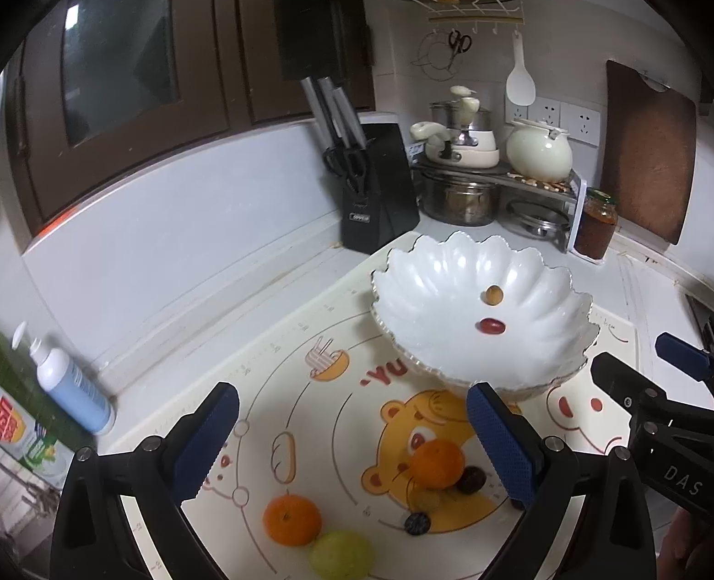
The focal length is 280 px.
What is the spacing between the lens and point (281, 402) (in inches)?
11.18

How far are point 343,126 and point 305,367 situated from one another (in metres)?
0.35

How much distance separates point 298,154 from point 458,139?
332mm

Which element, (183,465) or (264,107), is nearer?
(183,465)

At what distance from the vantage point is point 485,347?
0.31 meters

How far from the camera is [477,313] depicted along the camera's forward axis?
35.9 cm

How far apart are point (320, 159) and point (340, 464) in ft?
1.57

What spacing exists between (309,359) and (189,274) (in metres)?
0.22

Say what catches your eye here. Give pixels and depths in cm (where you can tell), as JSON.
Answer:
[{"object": "green fruit", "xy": [341, 563]}, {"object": "red date", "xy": [492, 326], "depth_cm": 31.8}, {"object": "scalloped white bowl", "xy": [447, 268], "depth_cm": 40.8}, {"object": "small dark berry", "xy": [418, 524], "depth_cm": 16.0}, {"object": "small tan fruit", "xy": [494, 295], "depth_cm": 35.8}, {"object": "mat", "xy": [283, 374], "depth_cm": 31.5}]

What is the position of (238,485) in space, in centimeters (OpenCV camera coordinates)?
(-11.4, 18.5, 20.4)

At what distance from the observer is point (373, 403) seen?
0.28 m

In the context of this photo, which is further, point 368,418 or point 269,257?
point 269,257

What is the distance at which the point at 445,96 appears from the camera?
0.56 meters

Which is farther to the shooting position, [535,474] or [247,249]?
[247,249]

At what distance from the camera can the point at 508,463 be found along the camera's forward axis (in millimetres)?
66

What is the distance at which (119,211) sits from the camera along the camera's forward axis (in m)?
0.25

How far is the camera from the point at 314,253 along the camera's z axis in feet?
1.74

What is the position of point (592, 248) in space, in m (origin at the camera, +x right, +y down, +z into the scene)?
(0.511, -0.099, 0.448)
